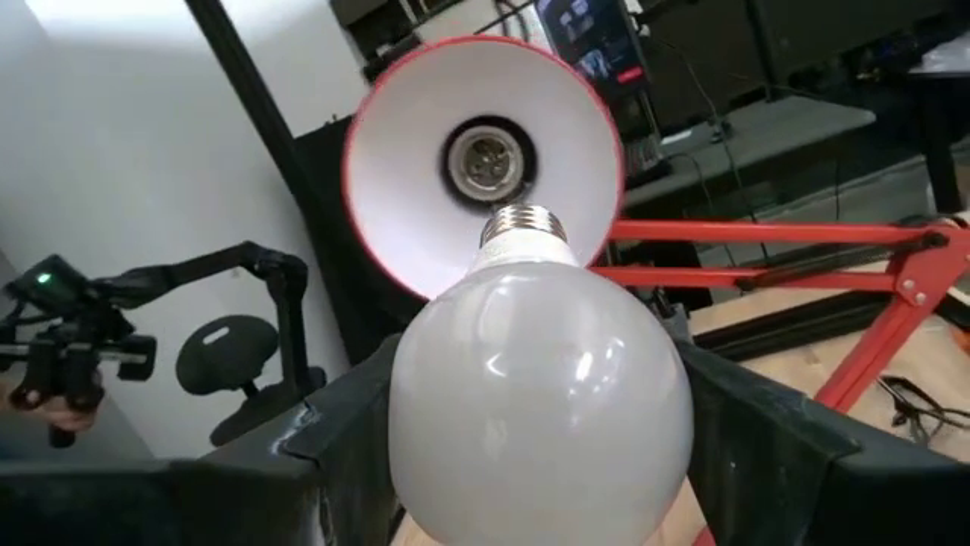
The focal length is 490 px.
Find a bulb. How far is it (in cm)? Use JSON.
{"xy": [540, 440], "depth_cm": 7.7}
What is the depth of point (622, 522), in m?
0.078
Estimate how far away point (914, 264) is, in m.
0.306
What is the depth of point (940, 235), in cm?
29.8
